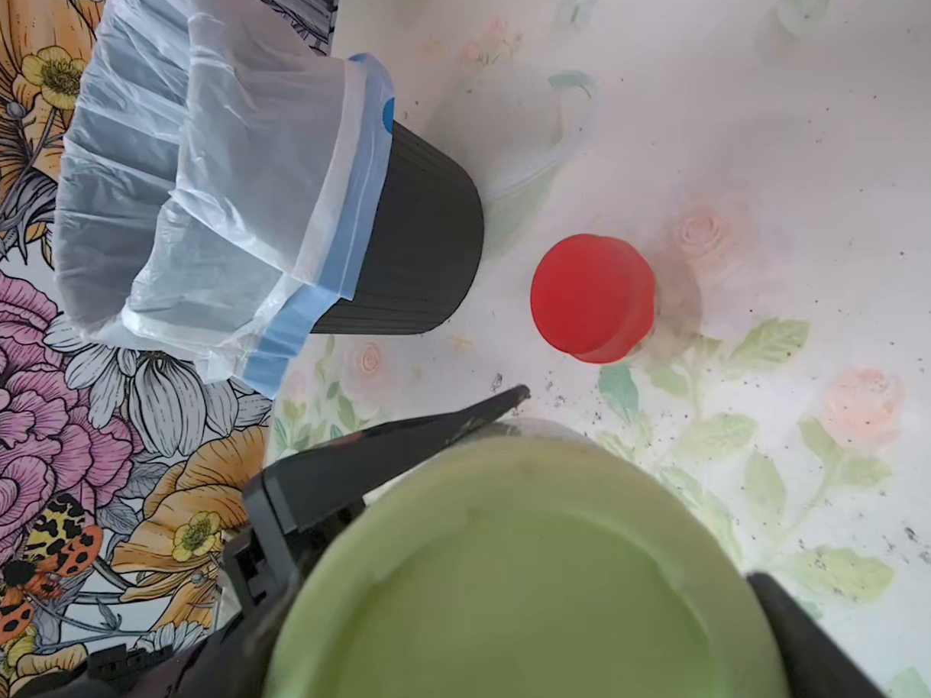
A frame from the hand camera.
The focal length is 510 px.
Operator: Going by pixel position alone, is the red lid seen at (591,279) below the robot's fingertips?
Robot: no
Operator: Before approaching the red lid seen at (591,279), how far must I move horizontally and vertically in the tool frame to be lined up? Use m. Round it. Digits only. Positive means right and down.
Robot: [+0.04, +0.03]
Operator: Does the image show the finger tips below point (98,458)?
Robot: yes
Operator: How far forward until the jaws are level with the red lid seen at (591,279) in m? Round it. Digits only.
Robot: 0.20
